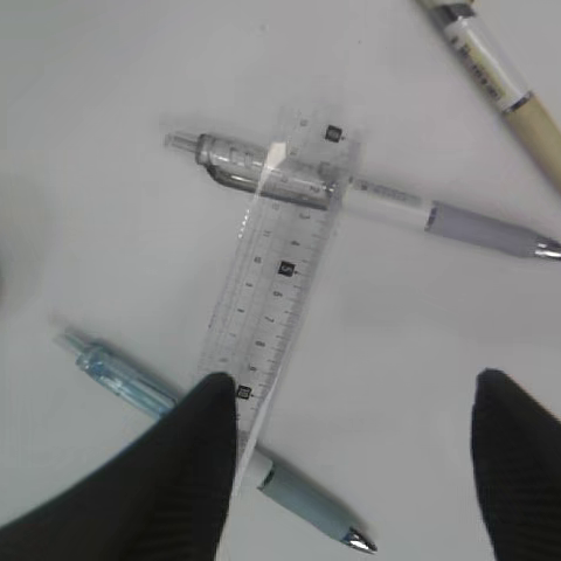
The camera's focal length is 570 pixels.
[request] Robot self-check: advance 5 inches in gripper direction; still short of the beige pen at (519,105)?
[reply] No.
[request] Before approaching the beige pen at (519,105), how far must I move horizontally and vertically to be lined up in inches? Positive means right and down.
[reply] [+2.2, -2.1]
